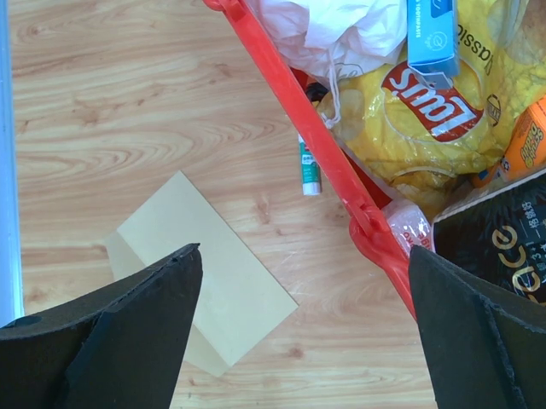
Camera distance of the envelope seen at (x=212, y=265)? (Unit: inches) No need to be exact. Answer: ~18 in
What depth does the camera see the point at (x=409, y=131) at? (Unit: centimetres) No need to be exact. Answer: ~30 cm
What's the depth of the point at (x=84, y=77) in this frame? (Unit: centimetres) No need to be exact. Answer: ~50 cm
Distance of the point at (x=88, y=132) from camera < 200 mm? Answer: no
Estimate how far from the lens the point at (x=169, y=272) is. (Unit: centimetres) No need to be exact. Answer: ~12 cm
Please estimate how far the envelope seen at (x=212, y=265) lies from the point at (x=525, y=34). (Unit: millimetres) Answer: ~377 mm
